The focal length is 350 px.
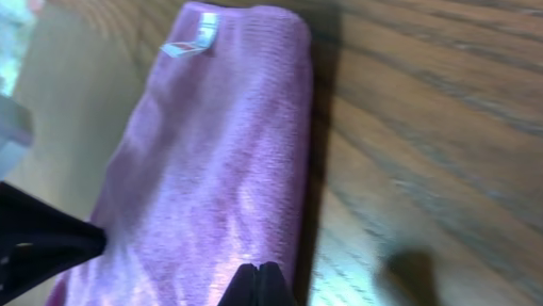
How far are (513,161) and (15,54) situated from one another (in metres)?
1.140

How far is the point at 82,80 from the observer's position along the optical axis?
0.374 m

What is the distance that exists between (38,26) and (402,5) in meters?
0.761

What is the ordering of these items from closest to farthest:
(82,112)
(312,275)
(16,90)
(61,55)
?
(312,275), (82,112), (61,55), (16,90)

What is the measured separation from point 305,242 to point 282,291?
0.188 ft

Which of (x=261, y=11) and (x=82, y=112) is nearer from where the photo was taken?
(x=261, y=11)

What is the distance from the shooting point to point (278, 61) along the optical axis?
5.58 inches

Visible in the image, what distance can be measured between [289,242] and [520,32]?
9.4 centimetres

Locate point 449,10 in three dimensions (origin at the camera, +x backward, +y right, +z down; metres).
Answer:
(-0.113, 0.056, -0.045)

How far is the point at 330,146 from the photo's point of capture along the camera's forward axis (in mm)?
132

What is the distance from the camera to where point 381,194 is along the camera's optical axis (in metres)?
0.114

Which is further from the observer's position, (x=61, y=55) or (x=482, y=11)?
(x=61, y=55)

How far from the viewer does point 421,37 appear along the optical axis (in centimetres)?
11.7

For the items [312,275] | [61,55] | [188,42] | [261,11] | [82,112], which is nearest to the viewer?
[312,275]

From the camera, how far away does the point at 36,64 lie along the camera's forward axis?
59.2 centimetres

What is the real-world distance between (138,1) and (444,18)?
274 mm

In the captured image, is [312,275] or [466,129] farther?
[312,275]

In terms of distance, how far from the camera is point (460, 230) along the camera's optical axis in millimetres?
96

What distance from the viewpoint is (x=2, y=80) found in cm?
91.1

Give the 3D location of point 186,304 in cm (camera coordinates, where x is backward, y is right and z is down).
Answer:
(-15.1, -3.8, 6.8)

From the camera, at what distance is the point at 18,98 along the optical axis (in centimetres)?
65.3

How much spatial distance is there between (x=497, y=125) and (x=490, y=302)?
0.046 meters

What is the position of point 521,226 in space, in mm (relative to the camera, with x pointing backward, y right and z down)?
(-87, 62, 18)
